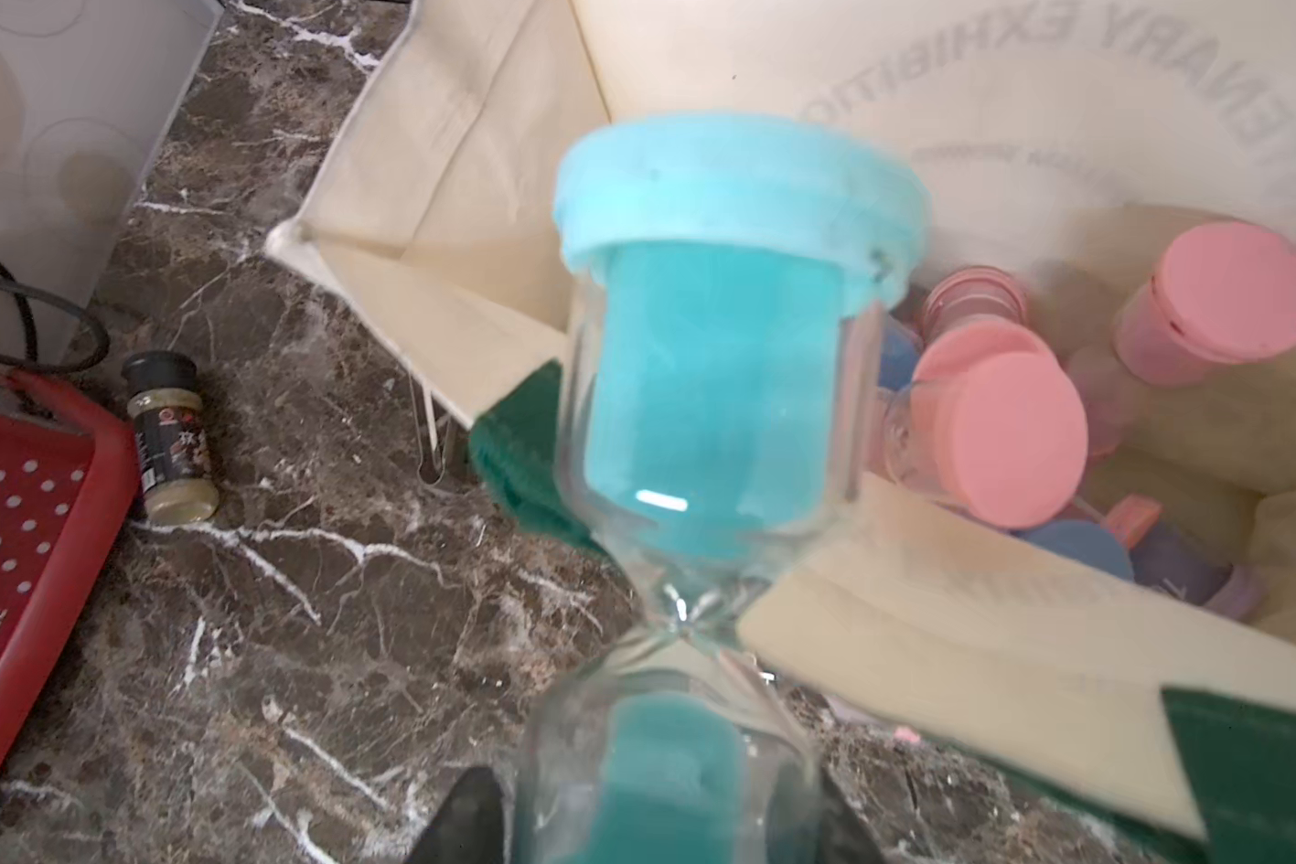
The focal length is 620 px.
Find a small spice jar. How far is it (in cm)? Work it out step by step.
Position in the image: (180, 492)
Endpoints: (154, 350), (185, 523)
Span in pixels = √((185 − 154)² + (523 − 350)²) = 176 px
Physical span ≈ 11.2 cm
Depth = focal length × physical span ÷ span in pixels = 620 × 11.2 ÷ 176 = 39.5 cm
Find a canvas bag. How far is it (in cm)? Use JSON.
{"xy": [1119, 73], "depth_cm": 18.7}
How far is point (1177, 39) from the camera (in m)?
0.17
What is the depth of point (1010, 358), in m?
0.17
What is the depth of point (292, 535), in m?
0.40
